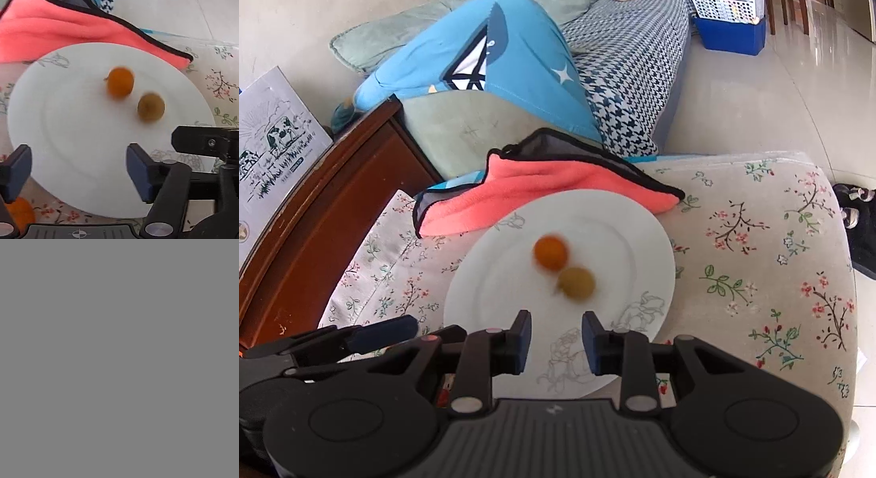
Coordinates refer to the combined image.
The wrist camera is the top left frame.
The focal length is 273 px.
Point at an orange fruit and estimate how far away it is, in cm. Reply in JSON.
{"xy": [120, 82], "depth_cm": 27.3}
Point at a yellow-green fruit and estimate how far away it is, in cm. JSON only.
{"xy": [151, 107], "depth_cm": 25.8}
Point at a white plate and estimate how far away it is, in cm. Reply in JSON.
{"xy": [73, 135], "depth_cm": 24.2}
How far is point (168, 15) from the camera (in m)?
1.103
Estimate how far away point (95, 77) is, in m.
0.295
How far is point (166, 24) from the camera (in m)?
1.046
